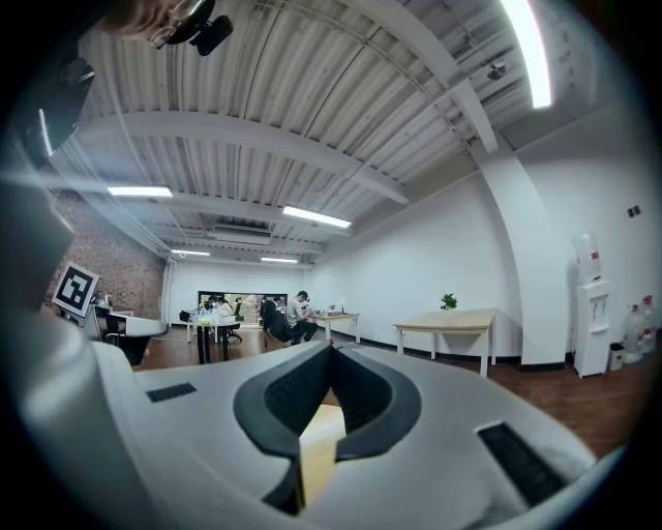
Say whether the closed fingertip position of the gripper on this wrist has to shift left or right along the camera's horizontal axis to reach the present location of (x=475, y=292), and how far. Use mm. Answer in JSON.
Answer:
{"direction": "right", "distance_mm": 1867}

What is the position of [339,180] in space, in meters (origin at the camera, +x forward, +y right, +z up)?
(2.359, 0.150, 1.335)

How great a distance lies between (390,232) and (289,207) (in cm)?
190.1

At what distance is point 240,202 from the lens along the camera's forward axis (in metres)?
2.582

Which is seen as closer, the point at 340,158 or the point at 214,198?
the point at 340,158

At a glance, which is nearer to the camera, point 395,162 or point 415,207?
point 395,162

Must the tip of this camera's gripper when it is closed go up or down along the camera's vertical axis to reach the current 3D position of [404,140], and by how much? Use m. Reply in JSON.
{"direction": "up", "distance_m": 1.605}

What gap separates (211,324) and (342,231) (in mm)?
3097

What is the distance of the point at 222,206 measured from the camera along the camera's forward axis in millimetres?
2422

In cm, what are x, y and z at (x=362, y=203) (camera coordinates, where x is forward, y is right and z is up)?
(299.3, 64.0, 120.1)

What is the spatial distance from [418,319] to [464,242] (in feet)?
3.992

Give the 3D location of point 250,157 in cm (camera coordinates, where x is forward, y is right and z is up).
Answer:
(174.7, -106.4, 141.7)

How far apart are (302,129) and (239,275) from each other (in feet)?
15.361

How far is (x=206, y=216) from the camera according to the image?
2.936 m

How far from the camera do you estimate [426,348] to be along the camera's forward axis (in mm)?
2066

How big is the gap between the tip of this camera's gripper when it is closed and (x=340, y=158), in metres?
2.137

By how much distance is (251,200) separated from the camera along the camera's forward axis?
2652mm

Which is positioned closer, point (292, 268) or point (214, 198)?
point (214, 198)

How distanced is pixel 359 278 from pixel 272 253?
10.487 feet

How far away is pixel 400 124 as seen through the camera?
1.376 m

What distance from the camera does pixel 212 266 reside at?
4400 millimetres

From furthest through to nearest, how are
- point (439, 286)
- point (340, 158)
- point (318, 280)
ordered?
1. point (318, 280)
2. point (439, 286)
3. point (340, 158)

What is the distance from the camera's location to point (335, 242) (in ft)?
14.698

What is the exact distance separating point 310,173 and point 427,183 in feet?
6.018

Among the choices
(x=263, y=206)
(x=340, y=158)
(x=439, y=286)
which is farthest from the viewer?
(x=263, y=206)

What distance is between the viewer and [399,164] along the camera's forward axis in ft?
6.474

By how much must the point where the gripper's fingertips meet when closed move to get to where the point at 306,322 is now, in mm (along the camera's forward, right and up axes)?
(2659, -427, -1022)
